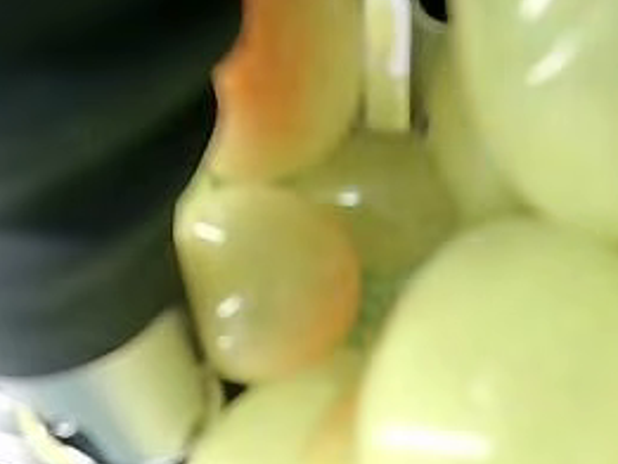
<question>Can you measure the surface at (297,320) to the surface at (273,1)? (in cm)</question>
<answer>3.6 cm</answer>
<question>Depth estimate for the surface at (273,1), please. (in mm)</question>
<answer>90 mm</answer>
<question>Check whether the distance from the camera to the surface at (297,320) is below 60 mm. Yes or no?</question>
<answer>no</answer>
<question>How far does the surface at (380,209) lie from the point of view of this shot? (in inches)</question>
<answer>3.9 in</answer>
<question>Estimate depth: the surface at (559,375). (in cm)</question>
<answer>5.6 cm</answer>
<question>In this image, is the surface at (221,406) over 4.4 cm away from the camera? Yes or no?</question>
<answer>yes</answer>
